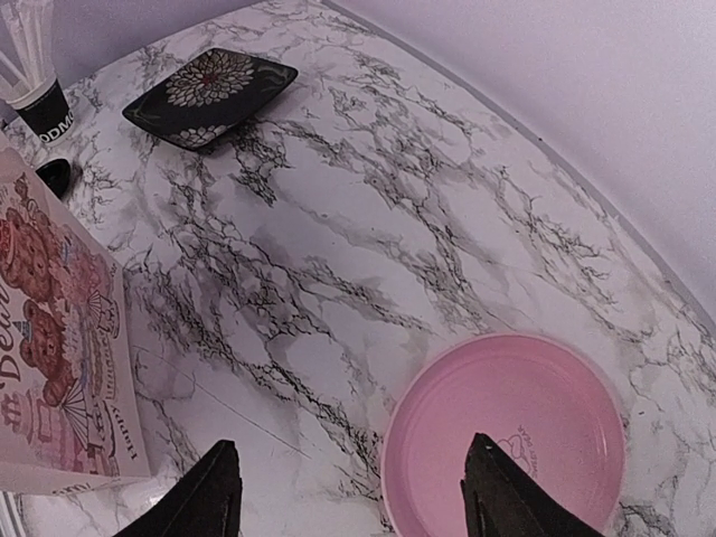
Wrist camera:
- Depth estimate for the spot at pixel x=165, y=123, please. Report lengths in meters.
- 0.451 m
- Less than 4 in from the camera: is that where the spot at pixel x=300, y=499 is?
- no
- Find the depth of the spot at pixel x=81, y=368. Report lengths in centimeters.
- 21.4 cm
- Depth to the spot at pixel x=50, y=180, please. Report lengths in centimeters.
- 42.0 cm
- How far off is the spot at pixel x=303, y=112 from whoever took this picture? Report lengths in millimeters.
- 463 mm
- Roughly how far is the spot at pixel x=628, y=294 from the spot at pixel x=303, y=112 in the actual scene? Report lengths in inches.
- 17.1 in
